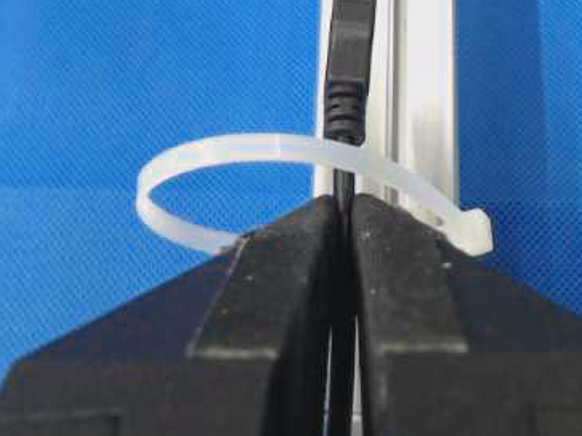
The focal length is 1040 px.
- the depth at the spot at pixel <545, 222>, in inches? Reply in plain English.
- 9.2 inches or so.
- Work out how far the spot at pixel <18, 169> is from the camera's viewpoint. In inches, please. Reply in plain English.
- Its depth is about 9.8 inches.
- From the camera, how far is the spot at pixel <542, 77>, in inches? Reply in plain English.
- That's 9.8 inches.
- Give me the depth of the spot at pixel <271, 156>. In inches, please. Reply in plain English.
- The depth is 6.1 inches.
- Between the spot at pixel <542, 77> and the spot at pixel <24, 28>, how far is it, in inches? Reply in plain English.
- Approximately 5.1 inches.
